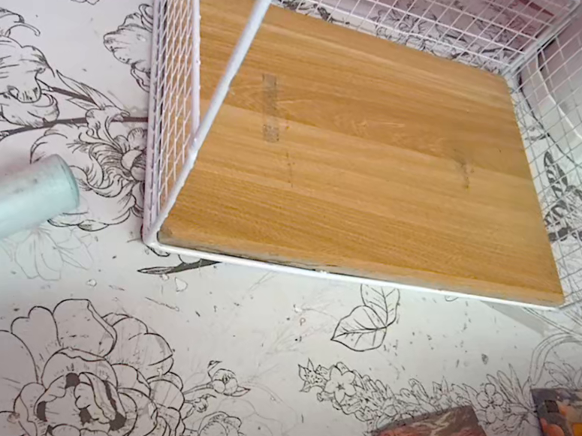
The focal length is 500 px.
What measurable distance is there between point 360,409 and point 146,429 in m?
0.12

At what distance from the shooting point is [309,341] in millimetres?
284

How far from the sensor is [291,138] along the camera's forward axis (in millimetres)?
330

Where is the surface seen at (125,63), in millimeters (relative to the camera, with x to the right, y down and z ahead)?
(-104, -89, 317)

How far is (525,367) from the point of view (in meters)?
0.35

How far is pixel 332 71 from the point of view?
38.1cm

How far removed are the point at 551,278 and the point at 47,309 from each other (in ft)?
1.08

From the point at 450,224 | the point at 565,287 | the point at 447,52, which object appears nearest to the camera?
the point at 450,224

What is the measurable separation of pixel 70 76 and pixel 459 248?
262mm

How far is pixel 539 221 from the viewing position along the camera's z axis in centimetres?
40.2

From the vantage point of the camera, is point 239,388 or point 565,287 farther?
point 565,287

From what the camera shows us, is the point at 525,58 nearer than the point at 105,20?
No

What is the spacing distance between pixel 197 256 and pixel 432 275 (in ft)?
0.48

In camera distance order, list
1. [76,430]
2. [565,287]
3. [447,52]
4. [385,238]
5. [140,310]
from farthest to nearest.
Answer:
[447,52]
[565,287]
[385,238]
[140,310]
[76,430]

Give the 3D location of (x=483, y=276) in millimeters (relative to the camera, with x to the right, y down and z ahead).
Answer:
(119, 38, 348)

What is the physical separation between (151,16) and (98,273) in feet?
0.59

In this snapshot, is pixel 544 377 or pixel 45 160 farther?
pixel 544 377

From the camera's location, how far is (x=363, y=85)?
1.277ft

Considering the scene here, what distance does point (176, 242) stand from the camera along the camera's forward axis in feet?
0.85

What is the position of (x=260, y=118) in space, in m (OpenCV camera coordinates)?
(-0.022, -0.056, 0.326)

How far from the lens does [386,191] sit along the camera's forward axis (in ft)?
1.13

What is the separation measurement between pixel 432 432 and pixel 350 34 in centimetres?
27.1

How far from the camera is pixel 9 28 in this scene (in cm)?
29.0
